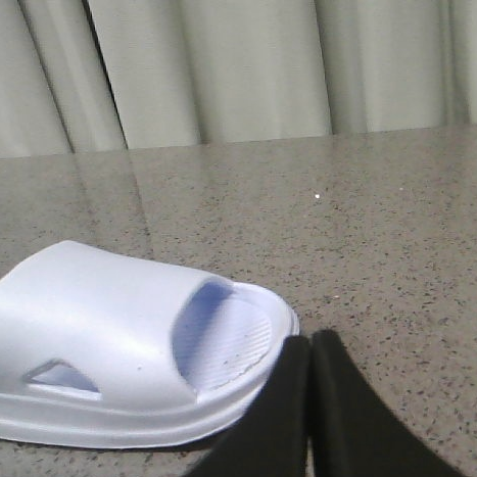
Prompt: The distance from the gripper fingertips to the slipper at (111,351) is what? Roughly is fine.
Response: 11 centimeters.

